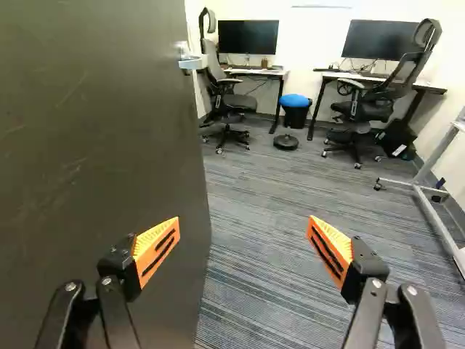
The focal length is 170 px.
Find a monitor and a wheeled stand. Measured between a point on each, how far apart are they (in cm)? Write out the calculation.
Monitor: pixel (240, 36), depth: about 223.9 cm
Wheeled stand: pixel (425, 203), depth: about 129.8 cm
Difference across the image: about 251.2 cm
Depth difference = 223.9 - 129.8 = 94.1 cm
Straight-line distance = sqrt(difference across the image^2 + depth difference^2) = sqrt(251.2^2 + 94.1^2) = 268.2 cm
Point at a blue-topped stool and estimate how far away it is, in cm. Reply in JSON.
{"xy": [296, 105], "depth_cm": 175.5}
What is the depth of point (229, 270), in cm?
99.1
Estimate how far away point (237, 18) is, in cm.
226.9
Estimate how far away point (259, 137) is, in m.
2.406
